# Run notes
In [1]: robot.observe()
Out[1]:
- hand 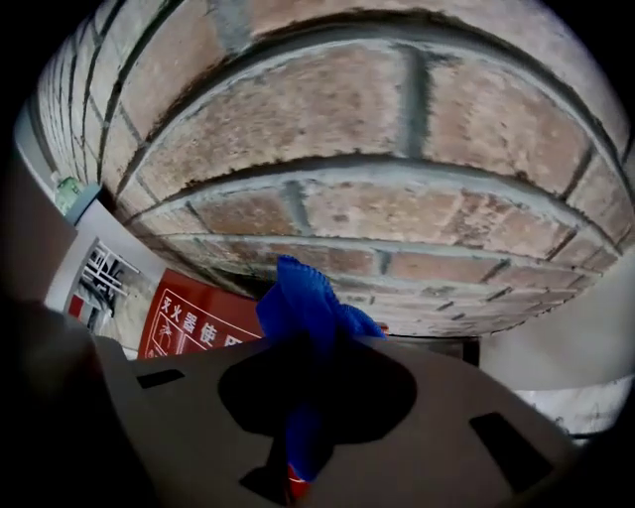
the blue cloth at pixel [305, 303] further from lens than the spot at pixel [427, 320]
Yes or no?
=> no
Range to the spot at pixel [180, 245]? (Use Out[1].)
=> approximately 224 mm
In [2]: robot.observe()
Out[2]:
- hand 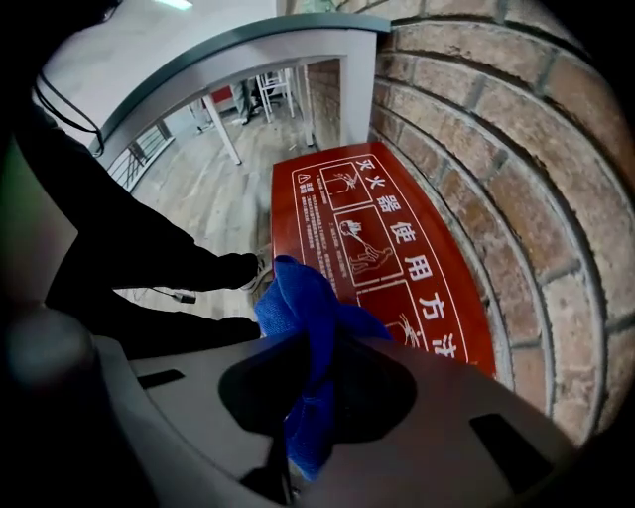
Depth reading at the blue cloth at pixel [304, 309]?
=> approximately 103 mm
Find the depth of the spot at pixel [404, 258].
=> approximately 132 mm
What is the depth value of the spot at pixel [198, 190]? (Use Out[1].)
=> approximately 101 mm
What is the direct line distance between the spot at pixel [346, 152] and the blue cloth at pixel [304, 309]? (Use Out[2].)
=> approximately 233 mm
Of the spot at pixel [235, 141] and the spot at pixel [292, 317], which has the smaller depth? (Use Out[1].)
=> the spot at pixel [235, 141]
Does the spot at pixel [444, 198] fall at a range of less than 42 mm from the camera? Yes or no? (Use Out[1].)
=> no
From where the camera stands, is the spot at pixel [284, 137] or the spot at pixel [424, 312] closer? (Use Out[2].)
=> the spot at pixel [424, 312]
